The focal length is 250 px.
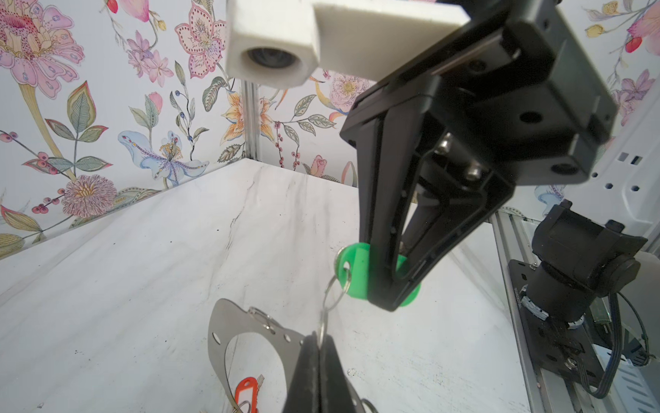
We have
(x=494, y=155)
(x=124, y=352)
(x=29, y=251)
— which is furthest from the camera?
(x=29, y=251)

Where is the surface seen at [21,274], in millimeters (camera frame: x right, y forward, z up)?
(-441, 343, -92)

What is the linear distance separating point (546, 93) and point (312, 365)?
0.109m

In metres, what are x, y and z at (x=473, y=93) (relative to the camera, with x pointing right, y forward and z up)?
(0.057, 0.105, 0.042)

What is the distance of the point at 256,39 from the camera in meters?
0.077

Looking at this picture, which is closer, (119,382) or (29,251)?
(119,382)

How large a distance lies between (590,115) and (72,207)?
690 millimetres

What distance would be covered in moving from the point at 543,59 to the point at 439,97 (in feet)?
0.101

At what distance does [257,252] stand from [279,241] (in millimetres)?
46

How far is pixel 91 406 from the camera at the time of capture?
0.749ft

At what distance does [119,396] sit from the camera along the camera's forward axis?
0.780 feet

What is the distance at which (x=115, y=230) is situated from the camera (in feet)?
1.466

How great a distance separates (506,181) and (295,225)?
16.79 inches

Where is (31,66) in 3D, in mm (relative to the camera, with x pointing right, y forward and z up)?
(-465, 374, 203)

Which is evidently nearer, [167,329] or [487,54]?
[487,54]

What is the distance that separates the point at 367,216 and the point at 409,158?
31 millimetres

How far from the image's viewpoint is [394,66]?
124 millimetres

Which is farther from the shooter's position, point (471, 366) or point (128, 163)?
point (128, 163)

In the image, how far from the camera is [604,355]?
0.333 m

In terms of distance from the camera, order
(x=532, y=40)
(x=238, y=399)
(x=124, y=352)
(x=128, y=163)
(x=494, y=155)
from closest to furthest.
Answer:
(x=532, y=40) < (x=494, y=155) < (x=238, y=399) < (x=124, y=352) < (x=128, y=163)

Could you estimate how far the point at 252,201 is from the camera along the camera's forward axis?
1.910 ft

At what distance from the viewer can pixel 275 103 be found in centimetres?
78.9

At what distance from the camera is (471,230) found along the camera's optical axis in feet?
0.395
